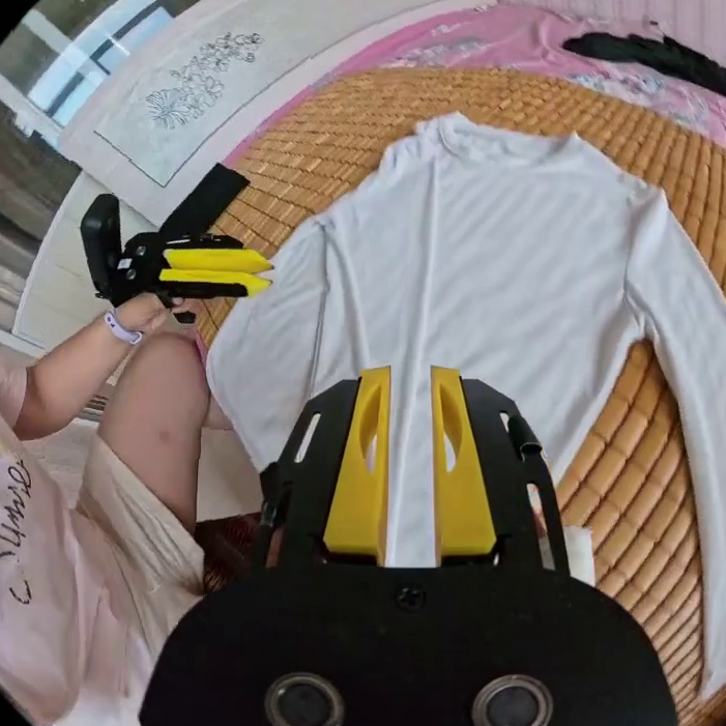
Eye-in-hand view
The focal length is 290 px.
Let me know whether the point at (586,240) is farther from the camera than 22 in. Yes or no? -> No.
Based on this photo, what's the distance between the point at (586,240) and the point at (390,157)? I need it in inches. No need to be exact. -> ~13 in.
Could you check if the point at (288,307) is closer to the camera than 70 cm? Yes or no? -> Yes.
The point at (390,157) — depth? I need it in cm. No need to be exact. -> ~40 cm.
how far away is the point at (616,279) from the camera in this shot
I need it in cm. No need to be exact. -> ~22 cm.
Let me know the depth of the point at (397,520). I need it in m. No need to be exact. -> ~0.25 m.
